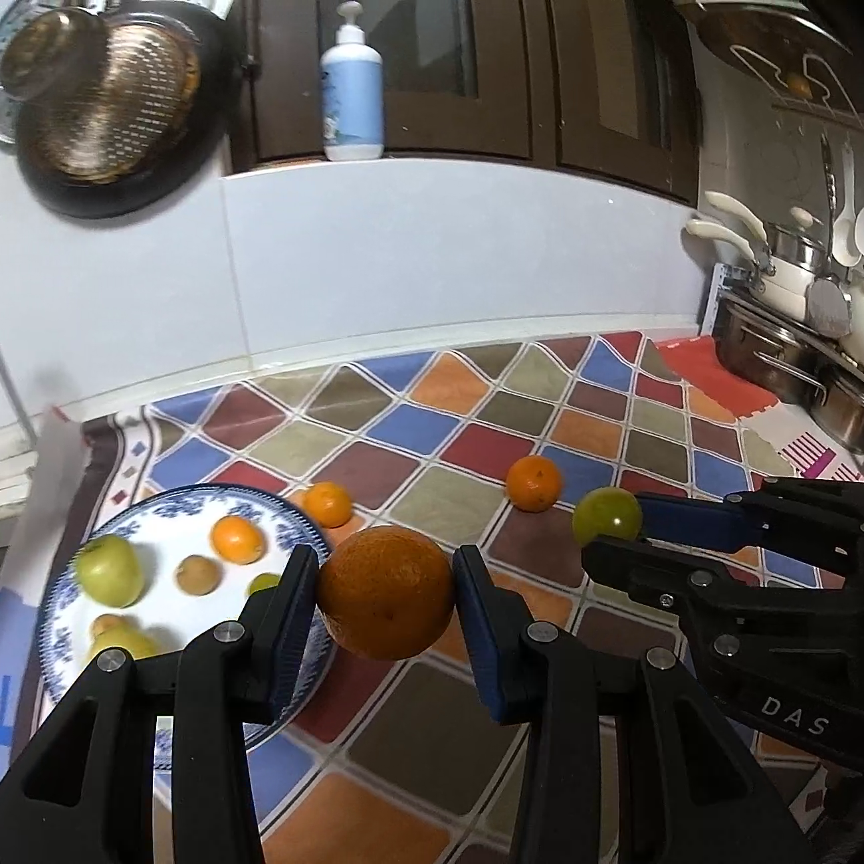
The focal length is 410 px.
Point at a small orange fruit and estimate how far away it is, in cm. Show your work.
Location: (535, 484)
Edge pixels: (534, 455), (534, 512)
Size in pixels = 512 − 455 = 57 px
Actual size ≈ 4.1 cm
Depth = focal length × actual size / size in pixels = 410 × 4.1 / 57 = 29.5 cm
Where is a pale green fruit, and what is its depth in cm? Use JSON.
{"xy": [107, 565], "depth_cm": 20.7}
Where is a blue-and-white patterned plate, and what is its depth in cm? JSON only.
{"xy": [169, 526], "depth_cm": 28.2}
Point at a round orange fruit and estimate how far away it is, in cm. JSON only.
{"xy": [383, 589], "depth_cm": 10.4}
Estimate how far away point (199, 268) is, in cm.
33.4
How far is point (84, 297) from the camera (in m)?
0.307
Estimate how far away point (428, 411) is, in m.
0.411
